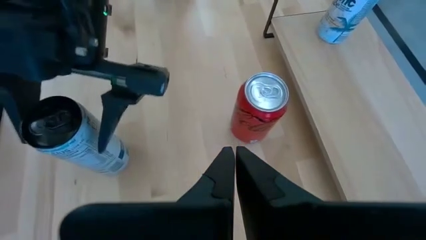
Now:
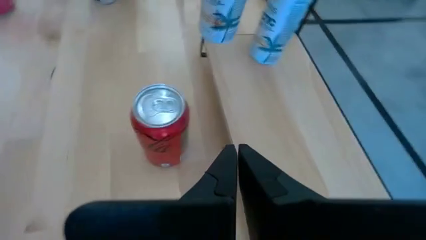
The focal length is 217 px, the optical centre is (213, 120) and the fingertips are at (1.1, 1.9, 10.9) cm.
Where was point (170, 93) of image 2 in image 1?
[276, 82]
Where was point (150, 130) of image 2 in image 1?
[258, 112]
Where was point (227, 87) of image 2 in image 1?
[301, 68]
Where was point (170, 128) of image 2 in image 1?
[274, 113]
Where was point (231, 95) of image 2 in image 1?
[305, 76]
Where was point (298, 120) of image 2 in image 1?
[371, 96]
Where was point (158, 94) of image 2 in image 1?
[265, 81]
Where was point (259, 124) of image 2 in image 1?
[335, 100]
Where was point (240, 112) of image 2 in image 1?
[316, 90]
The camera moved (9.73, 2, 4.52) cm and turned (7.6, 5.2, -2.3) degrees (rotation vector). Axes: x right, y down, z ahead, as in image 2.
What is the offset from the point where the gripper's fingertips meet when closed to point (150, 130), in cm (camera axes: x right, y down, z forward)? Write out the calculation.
Same point in image 1: (258, 112)
Lens distortion: small
With the camera's turn undone = (258, 112) rotated by (-7.6, -5.2, 2.3) degrees = (238, 142)
Disparity in x = 238 - 150 = 88 px
Pixels from centre = 238 - 213 = 25 px
Depth = (focal length * move right - pixels from centre * move ahead) / disparity = (217 * 9.73 - 25 * 4.52) / 88 = (2111.41 - 113) / 88 = 1998.41 / 88 = 22.7 cm
Right of the camera = (x - centre x) * depth / focal length = (150 - 213) * 22.7 / 217 = -6.6 cm
Down from the camera = (y - centre y) * depth / focal length = (130 - 120) * 22.7 / 217 = 1.0 cm
Offset = (right, down, depth) - fingertips = (-6.6, 1.0, 22.7) - (1.1, 1.9, 10.9) = (-7.7, -0.9, 11.8) cm
Would the fingertips close on that exact spot? no
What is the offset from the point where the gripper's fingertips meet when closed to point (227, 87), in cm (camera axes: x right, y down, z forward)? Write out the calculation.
Same point in image 1: (301, 68)
Lens distortion: small
With the camera's turn undone = (301, 68) rotated by (-7.6, -5.2, 2.3) degrees = (279, 102)
Disparity in x = 279 - 227 = 52 px
Pixels from centre = 279 - 213 = 66 px
Depth = (focal length * move right - pixels from centre * move ahead) / disparity = (217 * 9.73 - 66 * 4.52) / 52 = (2111.41 - 298.32) / 52 = 1813.09 / 52 = 34.9 cm
Right of the camera: about 2.4 cm
Down from the camera: about -5.3 cm
Offset = (right, down, depth) - fingertips = (2.4, -5.3, 34.9) - (1.1, 1.9, 10.9) = (1.3, -7.2, 24.0) cm
Would the fingertips close on that exact spot? no
